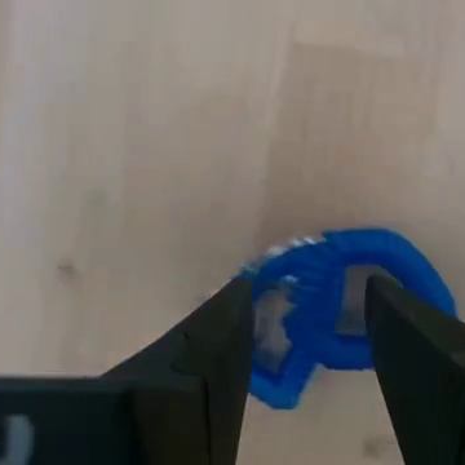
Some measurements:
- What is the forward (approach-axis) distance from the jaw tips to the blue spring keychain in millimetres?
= 19
